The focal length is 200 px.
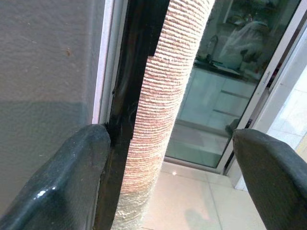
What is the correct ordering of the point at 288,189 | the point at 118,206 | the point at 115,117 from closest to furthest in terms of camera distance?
the point at 288,189 → the point at 115,117 → the point at 118,206

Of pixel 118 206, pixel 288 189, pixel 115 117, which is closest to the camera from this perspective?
pixel 288 189

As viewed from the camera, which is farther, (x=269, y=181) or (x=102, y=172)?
(x=102, y=172)

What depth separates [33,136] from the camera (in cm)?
9.8

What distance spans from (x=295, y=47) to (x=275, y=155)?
1362 millimetres

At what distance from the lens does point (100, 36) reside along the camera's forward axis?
76mm

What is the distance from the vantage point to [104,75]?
0.080 metres

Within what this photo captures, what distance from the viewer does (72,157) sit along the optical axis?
6.3 cm

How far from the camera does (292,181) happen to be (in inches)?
2.31

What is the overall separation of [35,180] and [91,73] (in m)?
0.046

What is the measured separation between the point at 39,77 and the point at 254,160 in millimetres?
96

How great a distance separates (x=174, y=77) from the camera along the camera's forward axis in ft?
0.274

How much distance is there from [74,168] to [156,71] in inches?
1.79

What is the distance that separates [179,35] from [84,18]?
36 mm

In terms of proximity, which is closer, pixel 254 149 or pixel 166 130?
pixel 254 149

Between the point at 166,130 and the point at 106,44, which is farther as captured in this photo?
the point at 166,130

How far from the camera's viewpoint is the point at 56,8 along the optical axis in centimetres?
7.1

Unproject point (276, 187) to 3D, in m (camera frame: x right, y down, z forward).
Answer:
(0.041, 0.024, 0.065)

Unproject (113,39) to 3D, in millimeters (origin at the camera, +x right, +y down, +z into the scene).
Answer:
(-15, -28, 71)

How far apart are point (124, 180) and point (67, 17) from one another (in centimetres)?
8.0

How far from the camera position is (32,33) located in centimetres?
7.4

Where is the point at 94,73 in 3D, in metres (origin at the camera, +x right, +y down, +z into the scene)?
(-0.026, -0.017, 0.082)

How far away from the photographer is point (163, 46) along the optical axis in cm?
7.3
